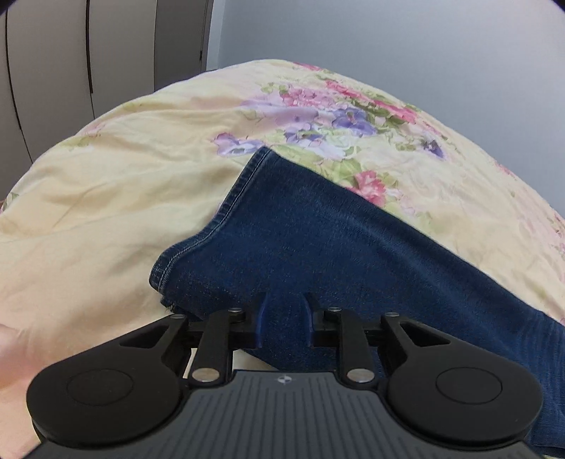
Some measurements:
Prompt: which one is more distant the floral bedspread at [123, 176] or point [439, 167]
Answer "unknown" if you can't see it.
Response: Point [439, 167]

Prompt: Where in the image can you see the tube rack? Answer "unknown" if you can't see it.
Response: unknown

